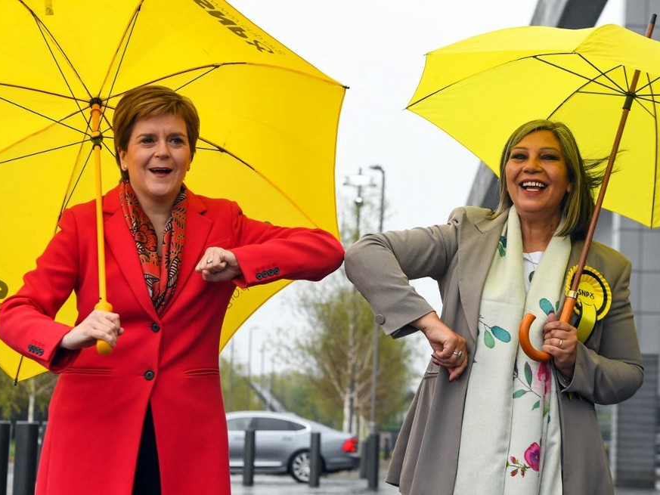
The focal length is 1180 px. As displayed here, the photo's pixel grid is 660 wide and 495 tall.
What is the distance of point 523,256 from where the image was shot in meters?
4.25

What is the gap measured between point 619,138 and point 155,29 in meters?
1.88

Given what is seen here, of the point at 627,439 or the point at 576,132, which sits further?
the point at 627,439

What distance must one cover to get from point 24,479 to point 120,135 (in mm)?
6193

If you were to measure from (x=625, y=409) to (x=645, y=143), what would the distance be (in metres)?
21.4

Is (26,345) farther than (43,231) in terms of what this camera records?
No

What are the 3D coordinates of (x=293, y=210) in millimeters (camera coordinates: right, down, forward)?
(-137, -140, 4473)

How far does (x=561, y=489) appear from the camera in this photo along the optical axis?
3904 mm

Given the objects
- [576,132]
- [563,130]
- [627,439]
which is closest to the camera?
[563,130]

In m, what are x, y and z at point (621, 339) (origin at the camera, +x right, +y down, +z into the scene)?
(1.03, 0.33, 4.19)

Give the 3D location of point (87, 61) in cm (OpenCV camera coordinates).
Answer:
(-89, -68, 431)

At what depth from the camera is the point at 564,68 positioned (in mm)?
4948

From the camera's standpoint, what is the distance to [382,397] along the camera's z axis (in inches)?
2206

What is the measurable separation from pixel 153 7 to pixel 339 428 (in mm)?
75638

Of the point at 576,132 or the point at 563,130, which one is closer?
the point at 563,130

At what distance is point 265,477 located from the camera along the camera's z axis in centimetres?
2544

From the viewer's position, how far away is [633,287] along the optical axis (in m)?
25.2

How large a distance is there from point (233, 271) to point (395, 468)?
103 centimetres

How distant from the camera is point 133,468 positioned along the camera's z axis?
11.8 ft

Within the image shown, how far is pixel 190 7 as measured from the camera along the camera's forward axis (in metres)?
4.25

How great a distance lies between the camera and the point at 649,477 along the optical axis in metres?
25.1

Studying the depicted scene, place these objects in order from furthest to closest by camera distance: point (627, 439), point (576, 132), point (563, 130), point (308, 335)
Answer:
point (308, 335) → point (627, 439) → point (576, 132) → point (563, 130)

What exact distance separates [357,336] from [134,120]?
47339 millimetres
